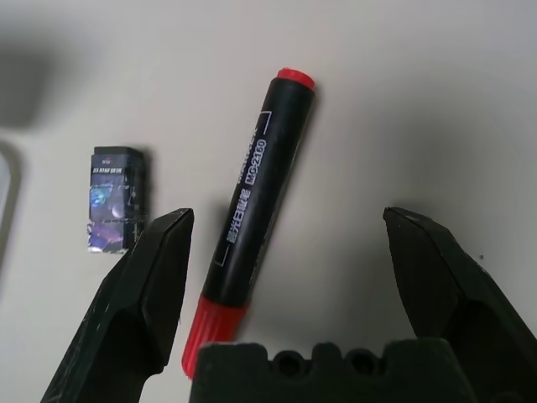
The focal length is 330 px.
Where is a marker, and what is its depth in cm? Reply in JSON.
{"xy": [261, 193], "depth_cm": 12.4}
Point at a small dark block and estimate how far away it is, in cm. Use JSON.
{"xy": [116, 201], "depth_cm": 13.0}
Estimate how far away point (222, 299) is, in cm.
12.4
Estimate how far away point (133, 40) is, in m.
0.143
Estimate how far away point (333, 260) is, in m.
0.130
